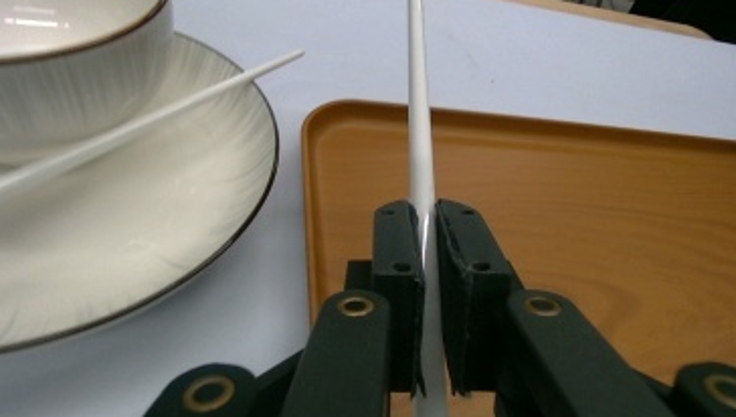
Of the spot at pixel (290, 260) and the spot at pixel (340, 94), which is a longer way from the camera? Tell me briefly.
Looks like the spot at pixel (340, 94).
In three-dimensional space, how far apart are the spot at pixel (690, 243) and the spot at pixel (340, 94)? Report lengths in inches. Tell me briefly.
Best guess: 8.7 in.
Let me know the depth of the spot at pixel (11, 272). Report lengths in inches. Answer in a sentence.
The spot at pixel (11, 272) sits about 6.0 in away.
